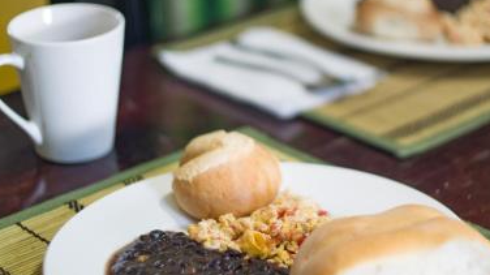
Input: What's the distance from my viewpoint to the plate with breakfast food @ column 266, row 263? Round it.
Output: 37 inches.
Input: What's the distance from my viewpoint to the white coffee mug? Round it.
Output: 44 inches.
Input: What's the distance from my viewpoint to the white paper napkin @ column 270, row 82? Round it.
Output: 51 inches.
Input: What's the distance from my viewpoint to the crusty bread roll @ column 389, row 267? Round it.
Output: 34 inches.
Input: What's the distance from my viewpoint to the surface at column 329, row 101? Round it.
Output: 50 inches.
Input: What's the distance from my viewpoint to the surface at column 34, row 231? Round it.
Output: 42 inches.
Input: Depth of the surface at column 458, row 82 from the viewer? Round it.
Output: 51 inches.
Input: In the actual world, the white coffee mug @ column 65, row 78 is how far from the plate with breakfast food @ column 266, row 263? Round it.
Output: 10 inches.
